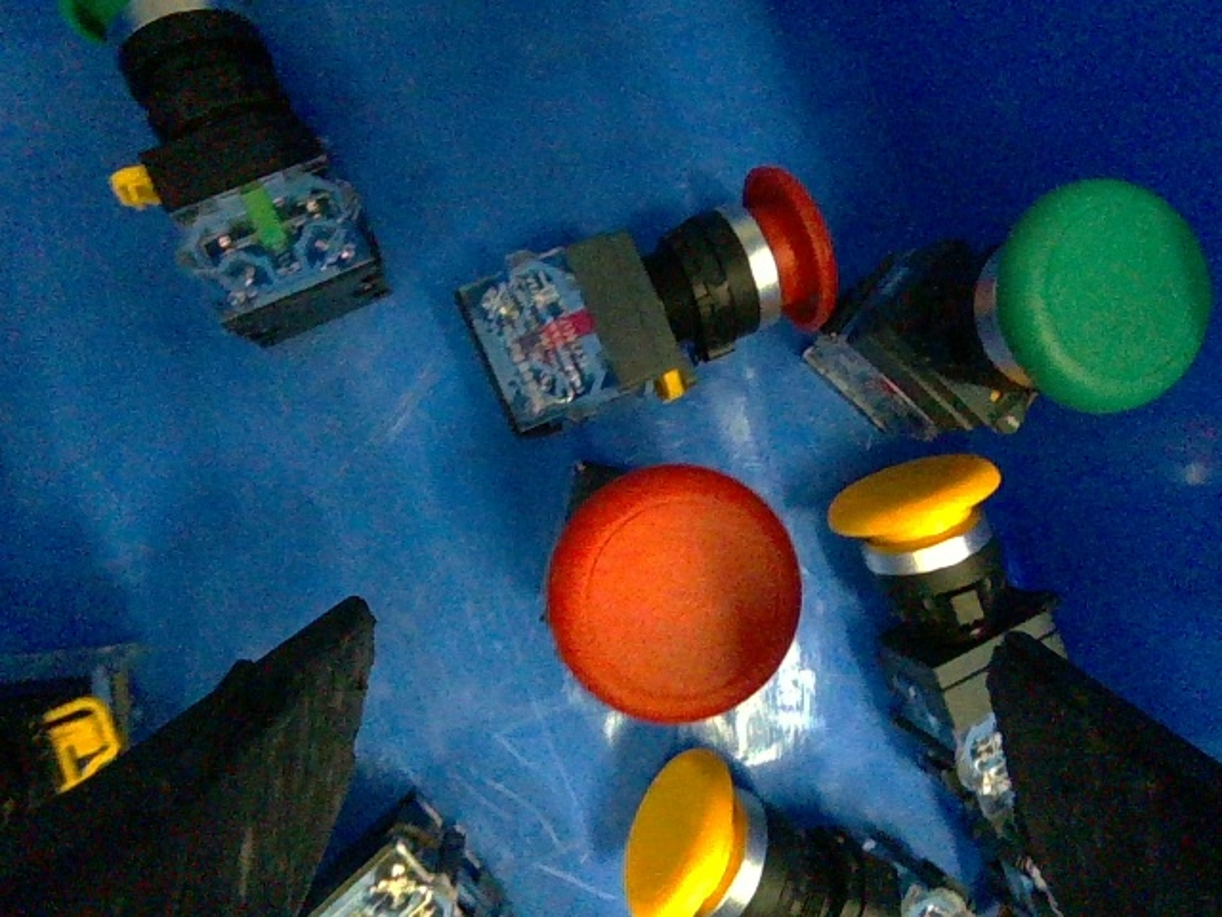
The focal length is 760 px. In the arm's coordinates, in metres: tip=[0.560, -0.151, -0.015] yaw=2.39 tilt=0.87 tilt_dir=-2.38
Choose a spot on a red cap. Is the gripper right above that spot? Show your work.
Red cap: pixel (673, 577)
Where the gripper would land: (667, 638)
Error right in the image: about 0.000 m
Error up in the image: about 0.008 m
Image right, in the arm's axes = (cos(yaw), sin(yaw)) = (cos(2.39), sin(2.39)) = (-0.731, 0.683)
Image up, in the arm's axes = (-sin(yaw), cos(yaw)) = (-0.683, -0.731)
Move = error right * image right + error up * image up = 0.000 * (-0.731, 0.683) + 0.008 * (-0.683, -0.731) = (-0.005, -0.006) m
Goal = tip + move = (0.560, -0.151) + (-0.005, -0.006) = (0.555, -0.157) m
Length of the move = sqrt((-0.005)^2 + (-0.006)^2) = 0.008 m
Lined up (within 0.02 m)? 0.008 < 0.02, so yes
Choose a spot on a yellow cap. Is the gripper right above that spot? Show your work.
Yellow cap: pixel (913, 505)
Where the gripper would land: (667, 638)
Error right in the image: about 0.059 m
Error up in the image: about 0.035 m
Image right, in the arm's axes = (cos(yaw), sin(yaw)) = (cos(2.39), sin(2.39)) = (-0.731, 0.683)
Image up, in the arm's axes = (-sin(yaw), cos(yaw)) = (-0.683, -0.731)
Move = error right * image right + error up * image up = 0.059 * (-0.731, 0.683) + 0.035 * (-0.683, -0.731) = (-0.067, 0.015) m
Goal = tip + move = (0.560, -0.151) + (-0.067, 0.015) = (0.493, -0.136) m
Length of the move = sqrt((-0.067)^2 + 0.015^2) = 0.069 m
Lined up (within 0.02 m)? 0.069 >= 0.02, so no
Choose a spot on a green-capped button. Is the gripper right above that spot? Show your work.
Green-capped button: pixel (1104, 297)
Where the gripper would land: (667, 638)
Error right in the image: about 0.069 m
Error up in the image: about 0.054 m
Image right, in the arm's axes = (cos(yaw), sin(yaw)) = (cos(2.39), sin(2.39)) = (-0.731, 0.683)
Image up, in the arm's axes = (-sin(yaw), cos(yaw)) = (-0.683, -0.731)
Move = error right * image right + error up * image up = 0.069 * (-0.731, 0.683) + 0.054 * (-0.683, -0.731) = (-0.087, 0.008) m
Goal = tip + move = (0.560, -0.151) + (-0.087, 0.008) = (0.473, -0.143) m
Length of the move = sqrt((-0.087)^2 + 0.008^2) = 0.087 m
Lined up (within 0.02 m)? 0.087 >= 0.02, so no
